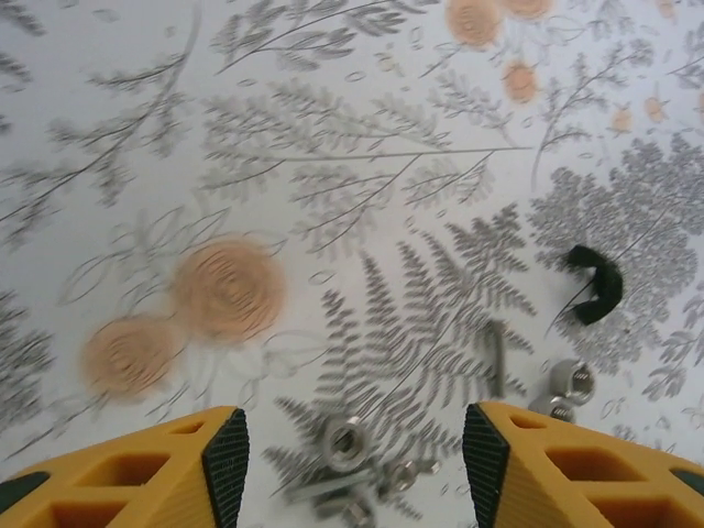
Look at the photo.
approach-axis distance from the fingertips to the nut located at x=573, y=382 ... 8.9 centimeters
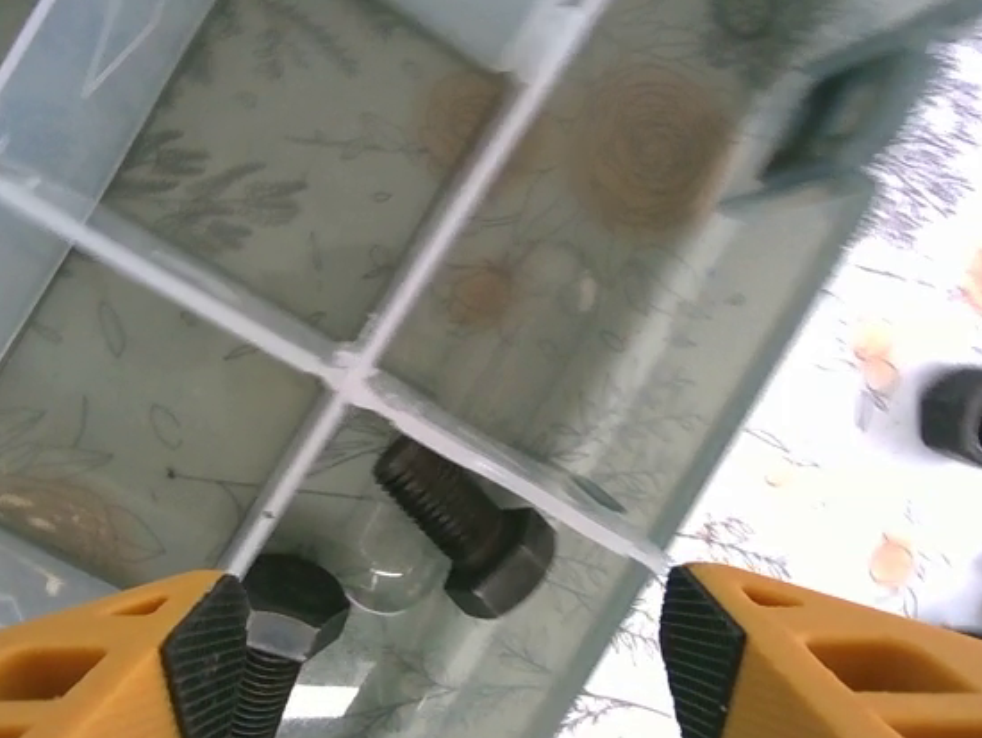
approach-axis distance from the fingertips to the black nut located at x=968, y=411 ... 7.9 centimeters
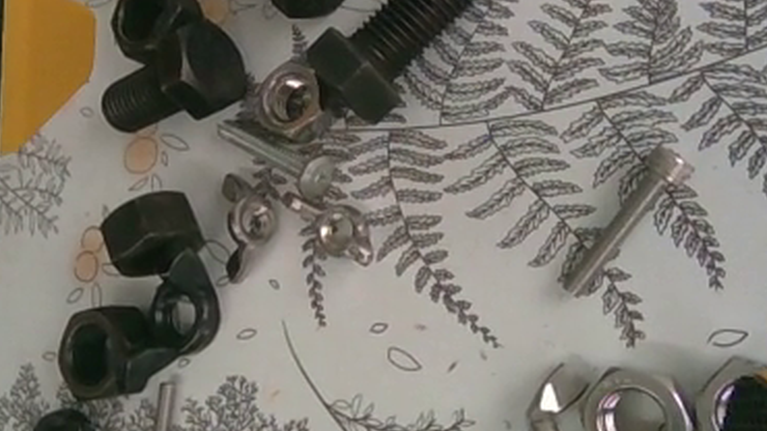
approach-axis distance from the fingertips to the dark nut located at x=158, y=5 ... 15.5 centimeters
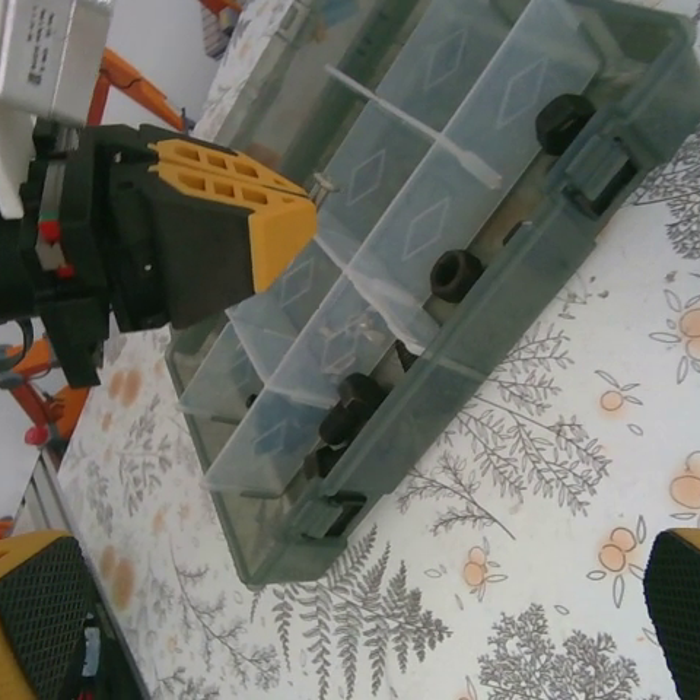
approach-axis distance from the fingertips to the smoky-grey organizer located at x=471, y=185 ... 20.9 centimeters
